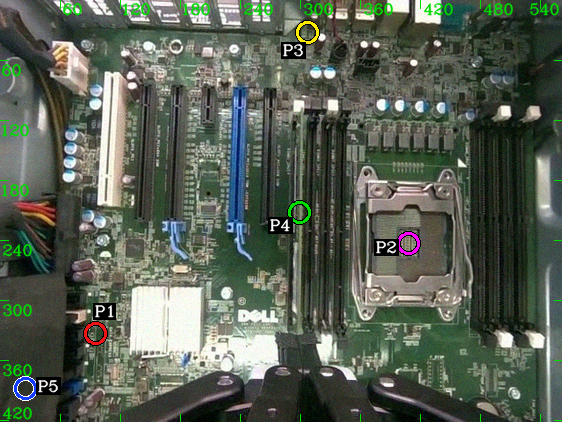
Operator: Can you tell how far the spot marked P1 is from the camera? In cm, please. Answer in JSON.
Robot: {"estimate_cm": 22.7}
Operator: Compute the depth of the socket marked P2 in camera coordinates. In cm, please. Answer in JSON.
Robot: {"estimate_cm": 23.5}
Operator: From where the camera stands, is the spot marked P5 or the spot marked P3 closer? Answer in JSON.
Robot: {"estimate": "spot marked P5"}
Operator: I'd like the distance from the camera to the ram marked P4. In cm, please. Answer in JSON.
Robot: {"estimate_cm": 20.7}
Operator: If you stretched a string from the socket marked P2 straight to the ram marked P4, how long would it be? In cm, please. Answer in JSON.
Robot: {"estimate_cm": 8.4}
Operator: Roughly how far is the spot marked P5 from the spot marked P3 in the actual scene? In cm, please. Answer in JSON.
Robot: {"estimate_cm": 27.1}
